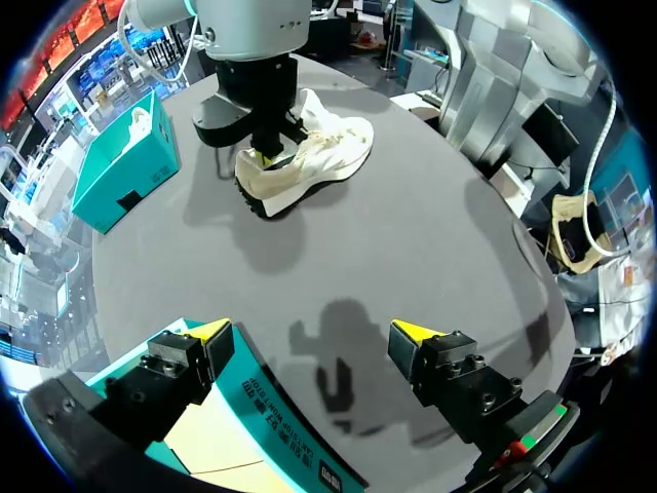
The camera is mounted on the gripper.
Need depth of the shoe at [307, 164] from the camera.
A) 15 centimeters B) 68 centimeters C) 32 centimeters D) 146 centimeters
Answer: C)
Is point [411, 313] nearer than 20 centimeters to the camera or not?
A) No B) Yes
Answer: A)
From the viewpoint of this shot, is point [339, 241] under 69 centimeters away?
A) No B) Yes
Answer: B)
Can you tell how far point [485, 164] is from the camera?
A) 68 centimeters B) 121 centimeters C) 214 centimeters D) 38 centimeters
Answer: A)
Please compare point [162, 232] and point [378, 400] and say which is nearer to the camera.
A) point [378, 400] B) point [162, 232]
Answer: A)
